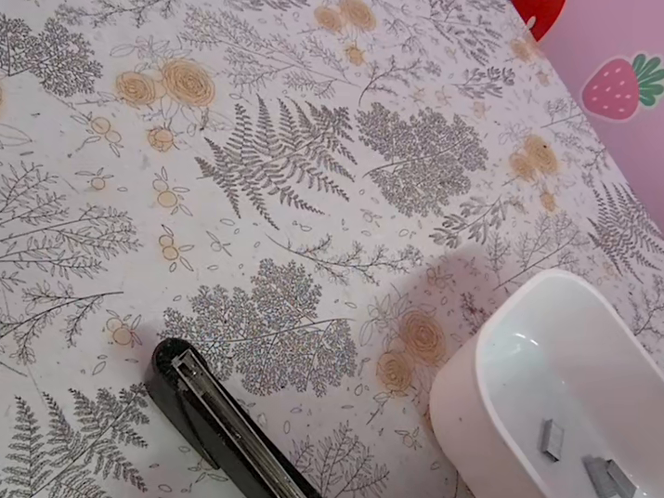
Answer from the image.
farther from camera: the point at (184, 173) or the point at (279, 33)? The point at (279, 33).
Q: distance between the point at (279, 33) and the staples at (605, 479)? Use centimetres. About 41.2 cm.
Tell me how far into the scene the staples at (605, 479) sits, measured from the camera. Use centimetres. About 46.5 cm.
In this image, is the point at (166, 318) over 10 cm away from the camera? Yes.
